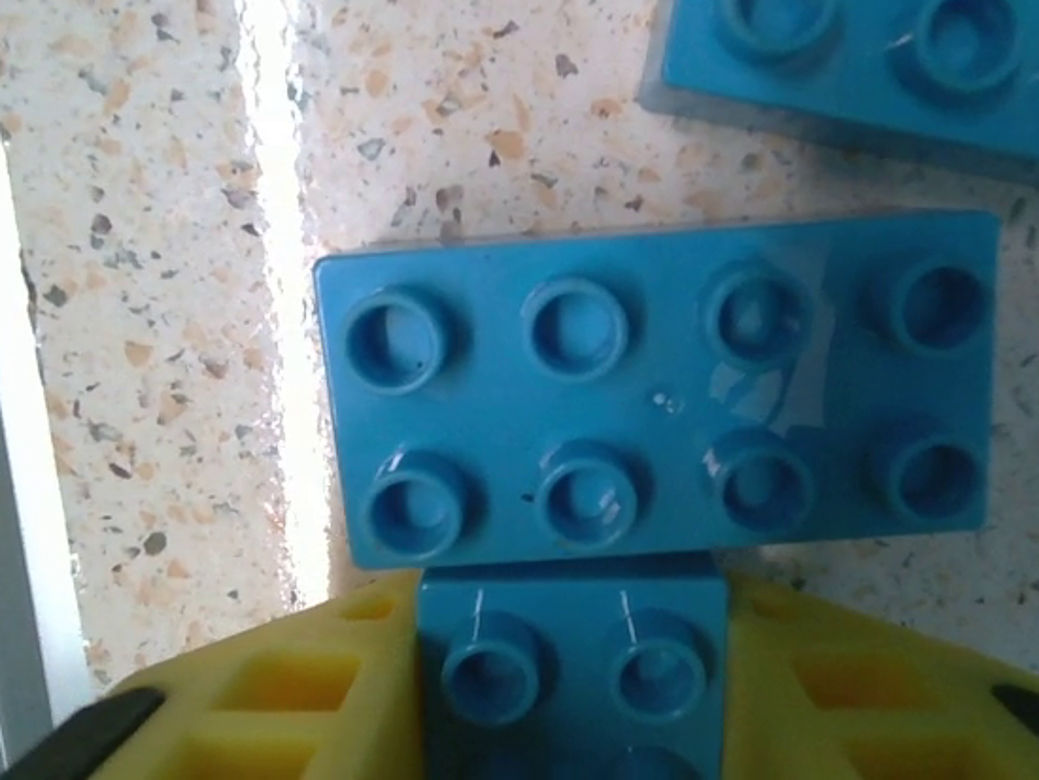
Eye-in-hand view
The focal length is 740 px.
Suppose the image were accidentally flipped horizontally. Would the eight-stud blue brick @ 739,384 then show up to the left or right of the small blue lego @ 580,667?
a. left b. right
a.
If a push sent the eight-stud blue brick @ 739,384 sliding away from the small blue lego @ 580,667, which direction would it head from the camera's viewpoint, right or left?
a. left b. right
b.
